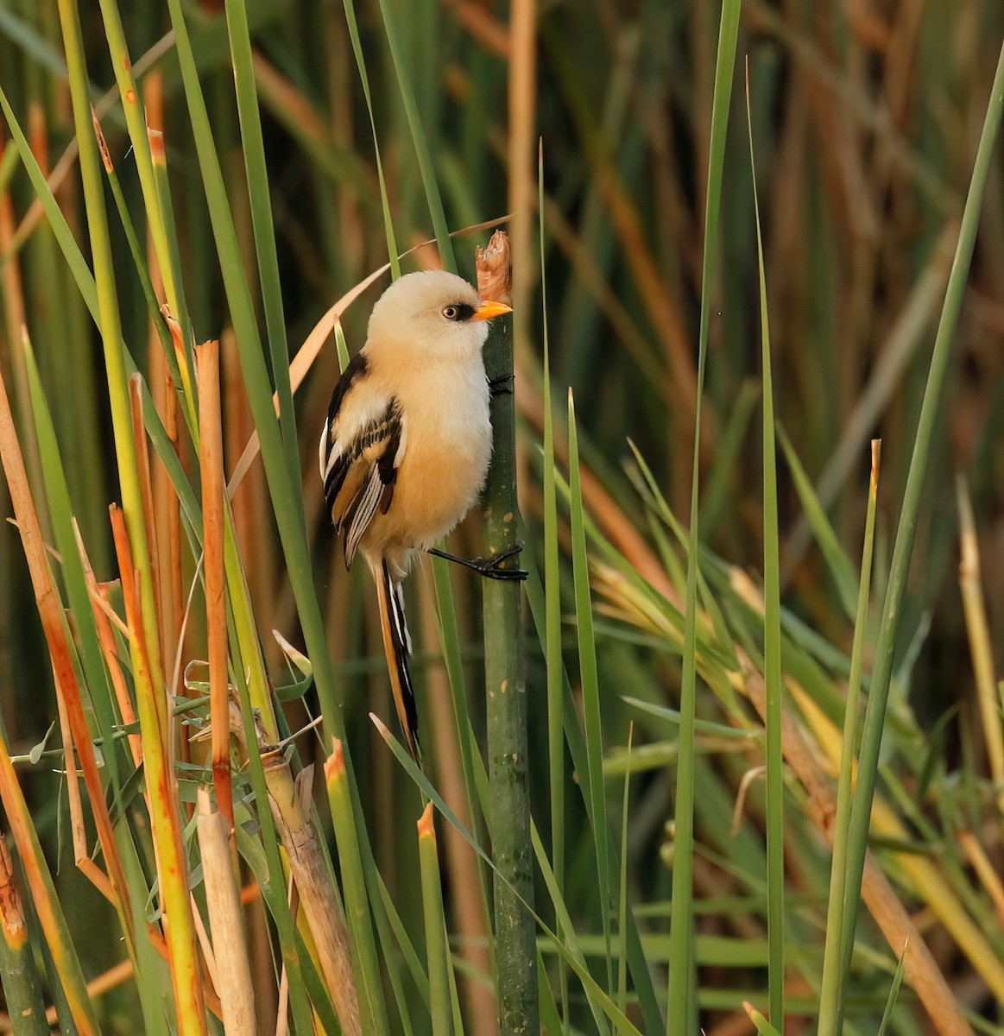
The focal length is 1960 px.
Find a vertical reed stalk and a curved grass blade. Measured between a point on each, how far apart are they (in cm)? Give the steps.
Vertical reed stalk: pixel (508, 679), depth ≈ 52.9 cm
Curved grass blade: pixel (688, 674), depth ≈ 49.6 cm
Gap in the image plane ≈ 4.6 cm
Depth gap = 52.9 - 49.6 = 3.3 cm
Total distance = √(gap in the image plane² + depth gap²) = √(4.6² + 3.3²) = 5.7 cm
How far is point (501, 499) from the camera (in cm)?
56.0
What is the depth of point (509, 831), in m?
0.525
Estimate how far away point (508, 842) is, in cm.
52.4
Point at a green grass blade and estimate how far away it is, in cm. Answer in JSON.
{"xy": [767, 653], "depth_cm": 49.4}
